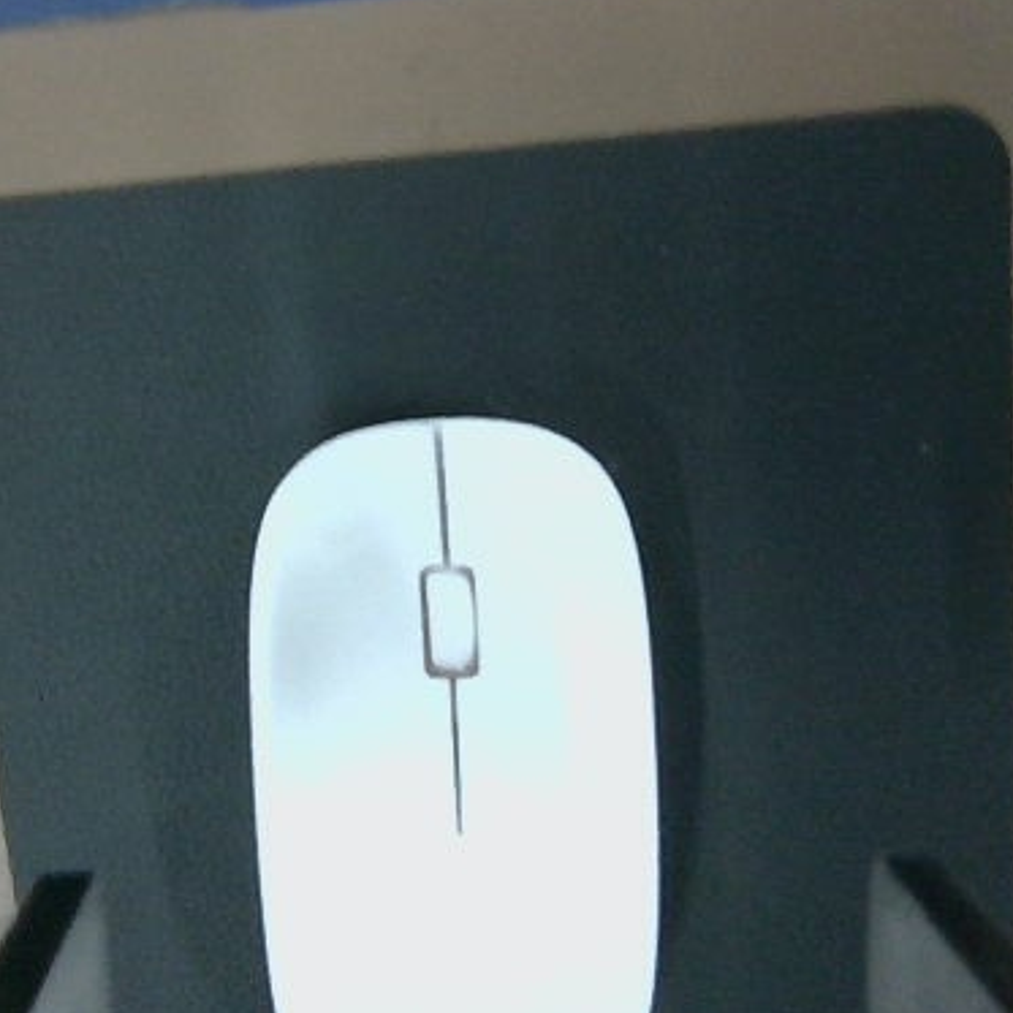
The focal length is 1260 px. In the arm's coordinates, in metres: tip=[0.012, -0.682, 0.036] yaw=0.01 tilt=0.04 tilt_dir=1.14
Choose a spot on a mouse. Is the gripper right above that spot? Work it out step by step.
Mouse: pixel (452, 740)
Spot straight below the gripper: (462, 814)
Error right in the picture ≈ -0.001 m
Error up in the picture ≈ 0.011 m
Picture right, in the arm's axes = (cos(yaw), sin(yaw)) = (cos(0.01), sin(0.01)) = (1.000, 0.010)
Picture up, in the arm's axes = (-sin(yaw), cos(yaw)) = (-0.010, 1.000)
Move = error right · picture right + error up · picture up = -0.001 · (1.000, 0.010) + 0.011 · (-0.010, 1.000) = (-0.001, 0.011) m
Goal = tip + move = (0.012, -0.682) + (-0.001, 0.011) = (0.011, -0.671) m
Length of the move = √((-0.001)² + 0.011²) = 0.011 m
Lined up (within 0.02 m)? 0.011 < 0.02, so yes
